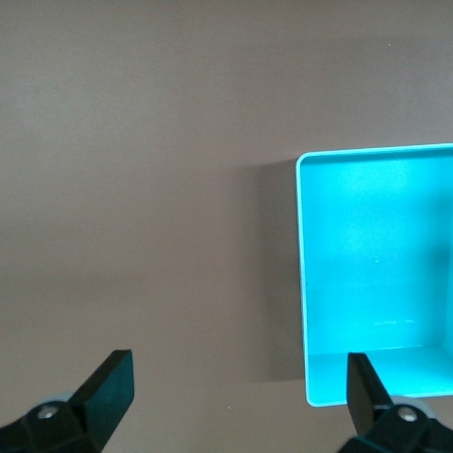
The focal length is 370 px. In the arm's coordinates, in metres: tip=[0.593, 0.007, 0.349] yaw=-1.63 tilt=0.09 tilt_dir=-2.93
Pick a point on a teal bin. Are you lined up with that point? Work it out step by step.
Teal bin: at (402, 226)
Going straight down, the gripper lands at: (250, 220)
Offset right in the image: about 0.215 m
Offset up in the image: about -0.012 m
Image right, in the arm's axes = (cos(yaw), sin(yaw)) = (cos(-1.63), sin(-1.63)) = (-0.059, -0.998)
Image up, in the arm's axes = (-sin(yaw), cos(yaw)) = (0.998, -0.059)
Move = offset right * image right + offset up * image up = 0.215 * (-0.059, -0.998) + (-0.012) * (0.998, -0.059) = (-0.025, -0.214) m
Goal = tip + move = (0.593, 0.007) + (-0.025, -0.214) = (0.568, -0.207) m
Distance to move = sqrt((-0.025)^2 + (-0.214)^2) = 0.215 m
Lined up (within 0.02 m)? 0.215 >= 0.02, so no
